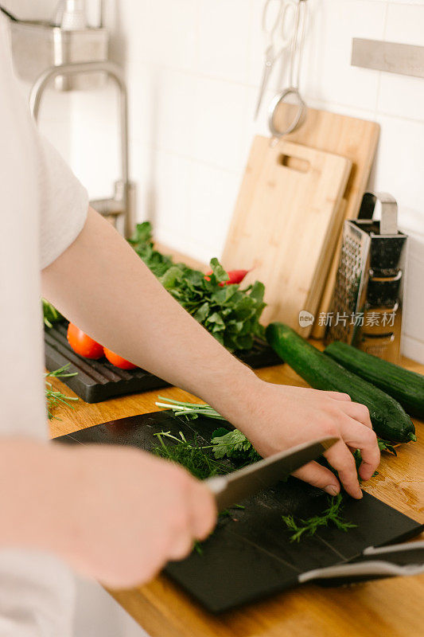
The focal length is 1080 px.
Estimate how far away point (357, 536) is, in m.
1.081
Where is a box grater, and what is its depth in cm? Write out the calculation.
Location: (371, 282)
Opposite edges: (364, 350), (377, 193)
Span in the image = sqrt((377 - 364)**2 + (350 - 193)**2) = 158 px
Real span ~ 20.8 cm
Depth = focal length * real span / span in the image = 1080 * 20.8 / 158 = 142.2 cm
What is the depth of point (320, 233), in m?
1.504
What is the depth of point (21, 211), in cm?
95.3
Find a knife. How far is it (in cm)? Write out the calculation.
Location: (265, 473)
Opposite edges: (215, 495), (338, 438)
Span in the image = sqrt((338 - 215)**2 + (495 - 438)**2) = 136 px
Real span ~ 12.8 cm
Depth = focal length * real span / span in the image = 1080 * 12.8 / 136 = 101.6 cm
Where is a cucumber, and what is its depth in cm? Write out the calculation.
Location: (340, 381)
Opposite edges: (267, 329), (415, 437)
Span in the image = sqrt((415 - 267)**2 + (437 - 329)**2) = 183 px
Real span ~ 22.6 cm
Depth = focal length * real span / span in the image = 1080 * 22.6 / 183 = 133.4 cm
